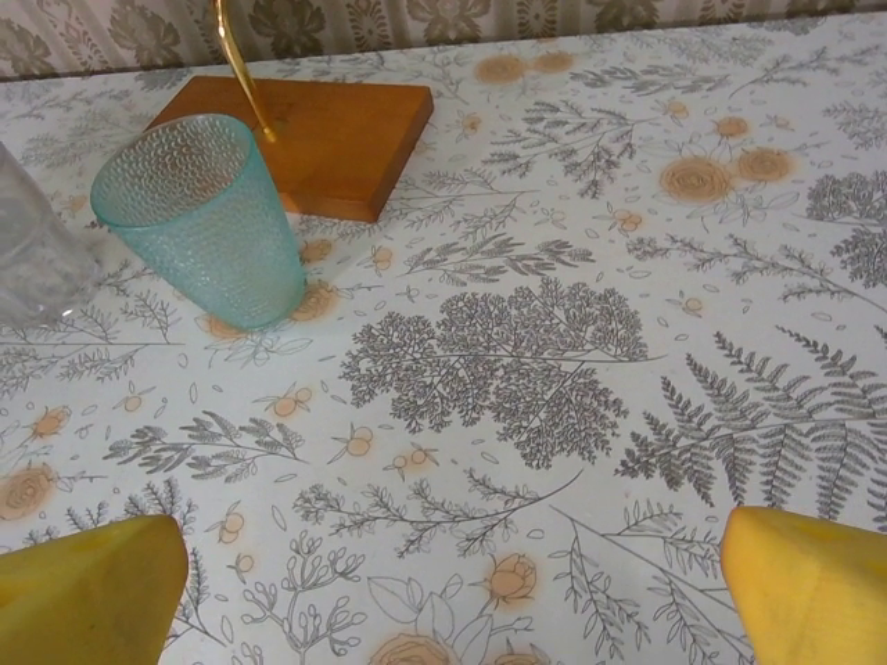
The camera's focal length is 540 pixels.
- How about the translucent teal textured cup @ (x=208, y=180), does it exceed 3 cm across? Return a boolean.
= true
